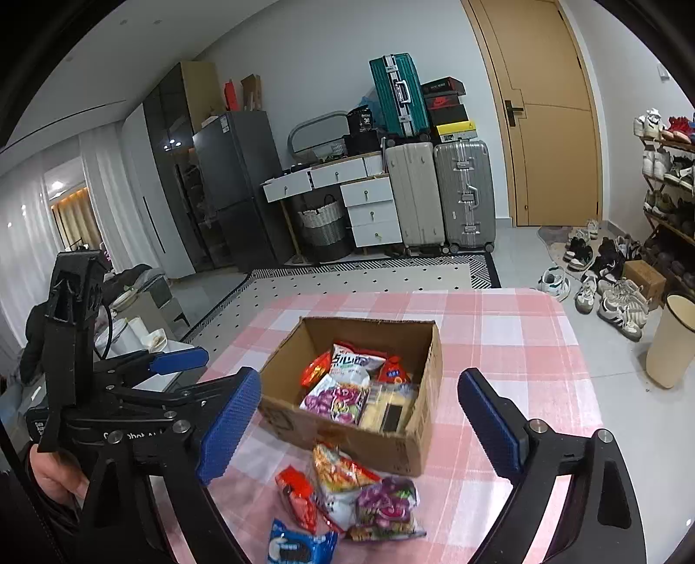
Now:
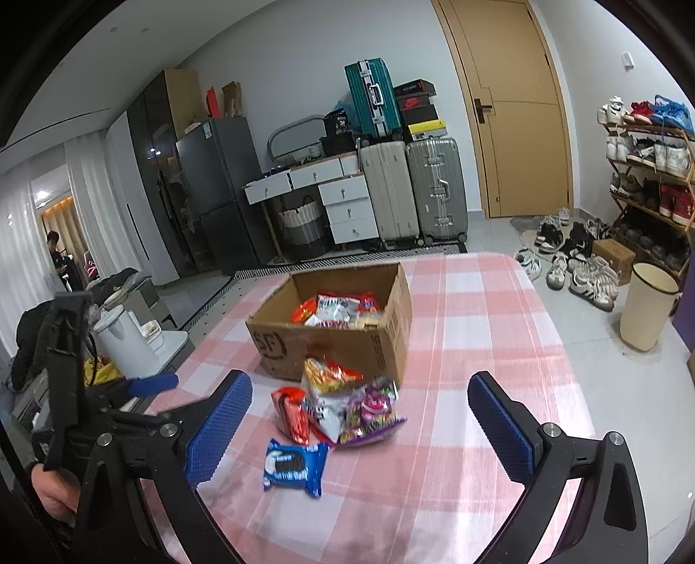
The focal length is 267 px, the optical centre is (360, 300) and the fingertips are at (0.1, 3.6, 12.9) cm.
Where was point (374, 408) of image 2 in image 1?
[391, 516]
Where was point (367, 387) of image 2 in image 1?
[385, 479]
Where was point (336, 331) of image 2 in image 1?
[353, 426]
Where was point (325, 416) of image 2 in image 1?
[336, 509]
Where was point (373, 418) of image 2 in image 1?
[389, 525]
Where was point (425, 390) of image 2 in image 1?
[449, 478]
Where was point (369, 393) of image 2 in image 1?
[386, 488]
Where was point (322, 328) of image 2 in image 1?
[335, 410]
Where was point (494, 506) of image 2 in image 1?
out of view
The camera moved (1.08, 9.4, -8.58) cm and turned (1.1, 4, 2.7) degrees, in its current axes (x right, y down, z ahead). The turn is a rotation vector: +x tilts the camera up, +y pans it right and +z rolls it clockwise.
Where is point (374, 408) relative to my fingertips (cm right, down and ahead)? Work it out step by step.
Match in image 1: (391, 516)
Lens distortion: too large to triangulate
Depth ≈ 28.4 cm
Right of the camera ≈ 1.7 cm
Down from the camera ≈ 12.2 cm
Offset = (right, down, depth) - fingertips = (1.7, 12.2, 28.4) - (0.1, 3.6, 12.9) = (1.6, 8.6, 15.5) cm
Would the fingertips close on that exact spot? no
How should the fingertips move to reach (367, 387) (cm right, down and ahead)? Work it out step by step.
Match in image 1: (385, 479)
Lens distortion: too large to triangulate
Depth ≈ 31.7 cm
Right of the camera ≈ 0.9 cm
Down from the camera ≈ 10.7 cm
Offset = (right, down, depth) - fingertips = (0.9, 10.7, 31.7) - (0.1, 3.6, 12.9) = (0.8, 7.1, 18.8) cm
Would the fingertips close on that exact spot? no
